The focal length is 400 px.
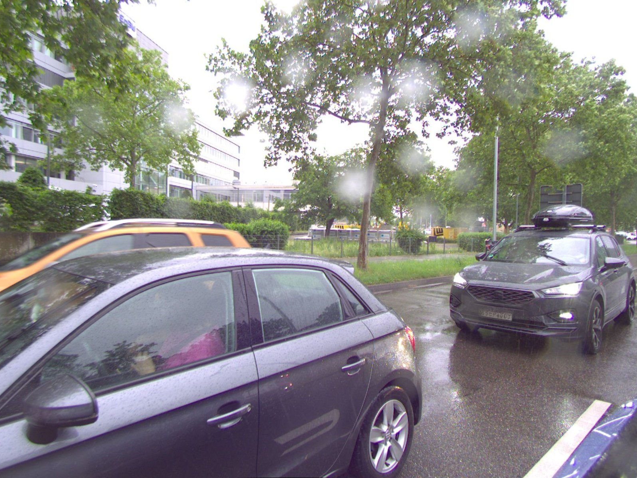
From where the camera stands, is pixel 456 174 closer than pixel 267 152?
No

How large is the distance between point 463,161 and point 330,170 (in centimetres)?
1111

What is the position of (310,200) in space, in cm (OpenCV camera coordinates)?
(-66, -312, 3292)

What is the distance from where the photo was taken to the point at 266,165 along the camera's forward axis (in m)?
14.2

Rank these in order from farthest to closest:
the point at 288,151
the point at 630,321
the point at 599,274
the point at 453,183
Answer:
1. the point at 453,183
2. the point at 288,151
3. the point at 630,321
4. the point at 599,274

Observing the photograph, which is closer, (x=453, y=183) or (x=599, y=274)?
(x=599, y=274)

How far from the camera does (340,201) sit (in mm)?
32807

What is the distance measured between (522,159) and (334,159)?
15247mm

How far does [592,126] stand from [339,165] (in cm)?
1916

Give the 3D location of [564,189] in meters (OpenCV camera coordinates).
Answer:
(17.85, -3.49, 30.22)

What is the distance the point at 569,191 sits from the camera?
29847 mm

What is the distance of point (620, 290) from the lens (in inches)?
247

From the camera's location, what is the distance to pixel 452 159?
81.4 ft

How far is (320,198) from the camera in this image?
1342 inches

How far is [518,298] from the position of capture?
5.57 m

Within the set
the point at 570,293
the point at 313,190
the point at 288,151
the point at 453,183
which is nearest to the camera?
the point at 570,293

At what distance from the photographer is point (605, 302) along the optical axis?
18.9ft

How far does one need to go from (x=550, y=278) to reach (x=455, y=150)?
831 inches

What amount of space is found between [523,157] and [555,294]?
808 inches

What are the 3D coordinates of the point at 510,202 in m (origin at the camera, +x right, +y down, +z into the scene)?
(21.73, -3.97, 46.79)

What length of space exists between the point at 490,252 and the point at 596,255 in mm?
1477

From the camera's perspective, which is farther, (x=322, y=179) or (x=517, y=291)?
(x=322, y=179)

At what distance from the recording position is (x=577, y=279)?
5334 mm
